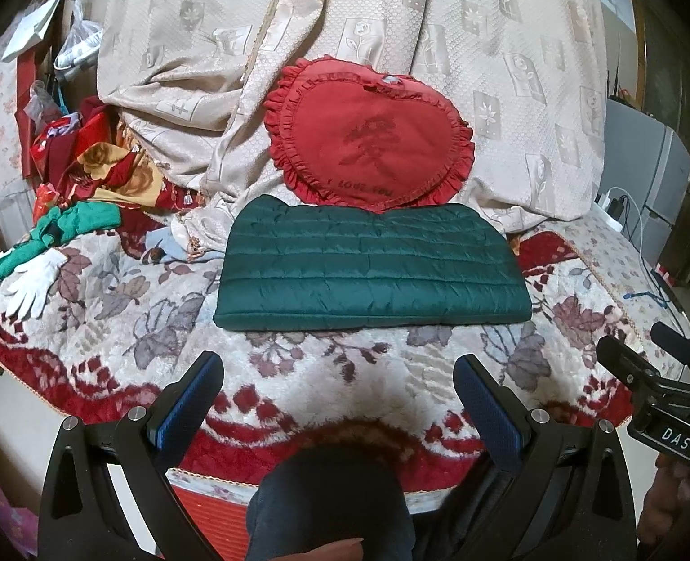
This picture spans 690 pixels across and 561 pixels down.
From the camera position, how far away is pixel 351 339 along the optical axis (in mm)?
348

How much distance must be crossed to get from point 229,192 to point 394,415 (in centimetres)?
53.5

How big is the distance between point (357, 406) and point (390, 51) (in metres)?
0.694

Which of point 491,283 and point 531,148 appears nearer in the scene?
point 491,283

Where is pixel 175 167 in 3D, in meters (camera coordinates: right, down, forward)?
(-0.425, -0.285, 0.560)

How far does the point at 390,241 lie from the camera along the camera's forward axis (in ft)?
1.256

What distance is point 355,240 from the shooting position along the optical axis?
38.0cm

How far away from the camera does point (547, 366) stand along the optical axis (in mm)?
320

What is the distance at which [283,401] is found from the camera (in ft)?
0.924

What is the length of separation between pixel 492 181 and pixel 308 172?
42.4 centimetres

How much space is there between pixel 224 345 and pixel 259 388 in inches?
3.13

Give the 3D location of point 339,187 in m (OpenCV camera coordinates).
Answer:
(-0.010, -0.186, 0.533)

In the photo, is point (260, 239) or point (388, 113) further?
point (388, 113)

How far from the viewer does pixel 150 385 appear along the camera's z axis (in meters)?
0.261

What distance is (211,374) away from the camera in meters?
0.095

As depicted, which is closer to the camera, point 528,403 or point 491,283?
point 528,403

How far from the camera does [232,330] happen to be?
1.133 ft

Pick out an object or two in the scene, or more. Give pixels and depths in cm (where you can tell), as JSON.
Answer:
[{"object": "red heart-shaped cushion", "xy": [374, 136], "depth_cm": 47.9}, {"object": "knee", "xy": [327, 495]}, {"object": "floral blanket", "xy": [116, 310], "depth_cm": 35.1}, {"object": "dark green quilted jacket", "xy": [374, 266], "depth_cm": 34.3}]
